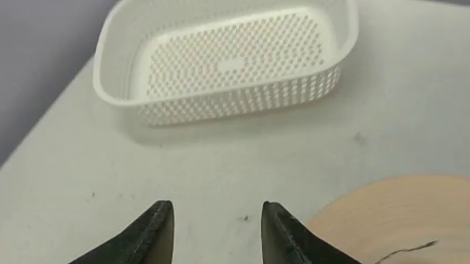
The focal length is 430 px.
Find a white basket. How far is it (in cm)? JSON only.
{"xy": [245, 38], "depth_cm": 66.2}
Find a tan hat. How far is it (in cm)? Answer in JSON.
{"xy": [417, 227], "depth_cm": 28.2}
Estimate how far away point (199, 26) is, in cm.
70.3
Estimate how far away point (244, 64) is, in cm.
63.3
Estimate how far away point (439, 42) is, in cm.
56.6
